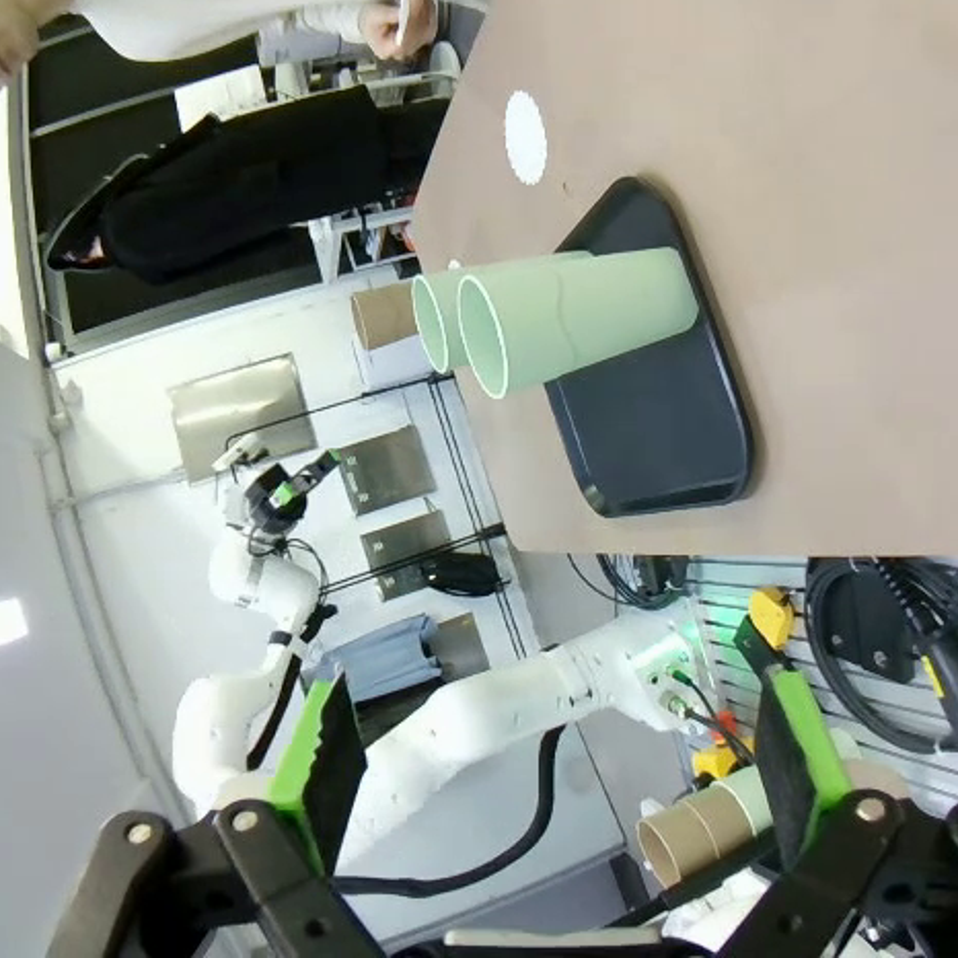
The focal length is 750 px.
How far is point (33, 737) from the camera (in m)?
2.330
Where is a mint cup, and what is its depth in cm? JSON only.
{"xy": [535, 321], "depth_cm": 46.9}
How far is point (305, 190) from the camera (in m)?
2.201
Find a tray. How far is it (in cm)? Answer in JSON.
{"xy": [654, 428], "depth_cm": 64.9}
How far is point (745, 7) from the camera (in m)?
0.370
